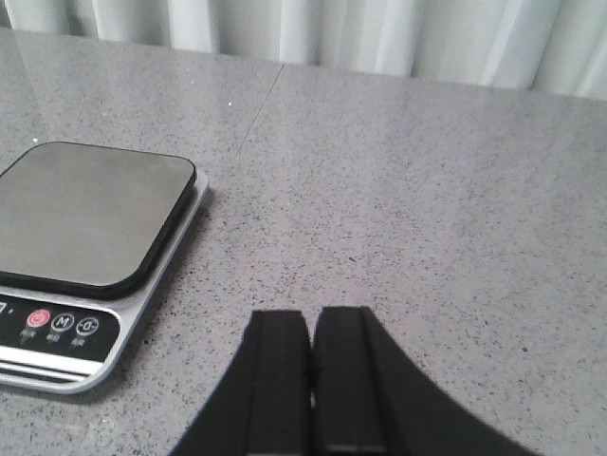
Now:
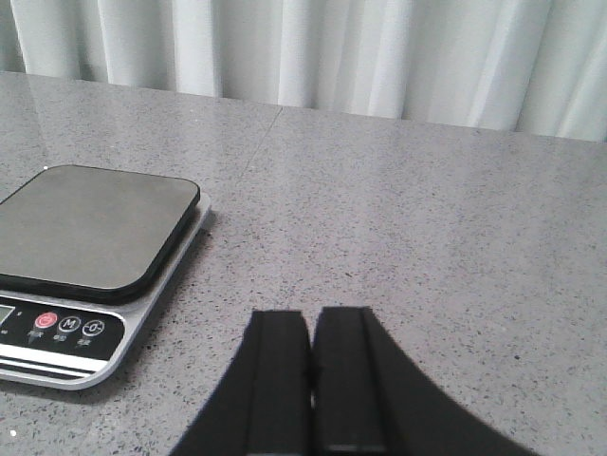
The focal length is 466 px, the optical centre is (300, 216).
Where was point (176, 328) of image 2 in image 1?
[174, 320]
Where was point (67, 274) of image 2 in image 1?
[58, 268]
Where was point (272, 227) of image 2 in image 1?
[273, 206]
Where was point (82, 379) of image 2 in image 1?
[76, 383]
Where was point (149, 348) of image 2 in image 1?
[146, 342]
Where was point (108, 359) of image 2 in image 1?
[103, 360]
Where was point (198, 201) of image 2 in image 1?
[195, 181]
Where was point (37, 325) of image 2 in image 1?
[29, 324]
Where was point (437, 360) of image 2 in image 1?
[442, 353]
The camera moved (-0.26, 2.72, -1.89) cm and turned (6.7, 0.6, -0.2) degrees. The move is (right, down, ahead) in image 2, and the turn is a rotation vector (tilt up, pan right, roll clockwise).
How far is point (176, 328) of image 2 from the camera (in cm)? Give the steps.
Match in image 1: (174, 320)
Lens distortion: small
With the camera's turn undone = (174, 320) rotated by (-6.7, -0.6, 0.2) degrees = (164, 379)
Disparity in y = 379 - 328 = 51 px
Pixels from centre = 379 - 216 = 163 px
Depth = (focal length · move down - pixels from centre · move ahead) / disparity = (466 · 2.72 - 163 · (-1.89)) / 51 = (1267.52 - (-308.07)) / 51 = 1575.59 / 51 = 30.9 cm
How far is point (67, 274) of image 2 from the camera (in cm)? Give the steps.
Match in image 1: (58, 268)
Lens distortion: small
With the camera's turn undone = (58, 268) rotated by (-6.7, -0.6, 0.2) degrees = (47, 324)
Disparity in y = 324 - 274 = 50 px
Pixels from centre = 324 - 216 = 108 px
Depth = (focal length · move down - pixels from centre · move ahead) / disparity = (466 · 2.72 - 108 · (-1.89)) / 50 = (1267.52 - (-204.12)) / 50 = 1471.64 / 50 = 29.4 cm
